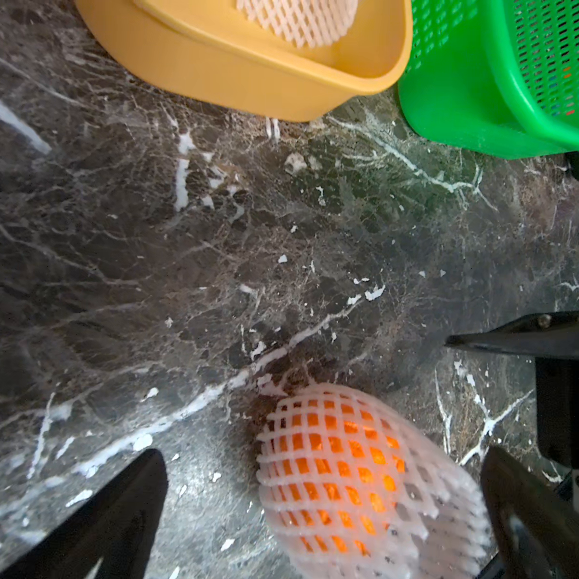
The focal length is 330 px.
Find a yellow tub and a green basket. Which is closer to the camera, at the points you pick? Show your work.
Yellow tub: pixel (188, 45), depth ≈ 12.1 cm
Green basket: pixel (516, 81), depth ≈ 17.6 cm
Compare the depths: 12.1 < 17.6
Closer: yellow tub
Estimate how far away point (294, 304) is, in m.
0.20
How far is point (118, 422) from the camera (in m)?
0.14
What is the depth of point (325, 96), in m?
0.16
